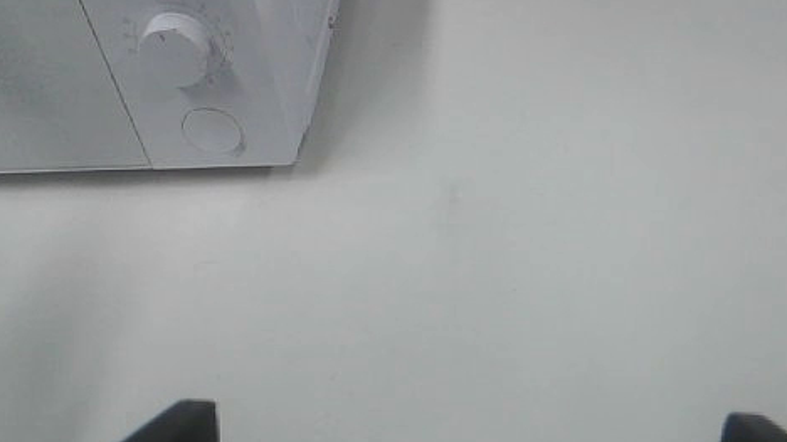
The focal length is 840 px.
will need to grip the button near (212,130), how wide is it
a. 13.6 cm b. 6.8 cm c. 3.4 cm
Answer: c. 3.4 cm
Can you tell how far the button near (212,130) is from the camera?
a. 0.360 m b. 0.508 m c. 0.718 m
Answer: b. 0.508 m
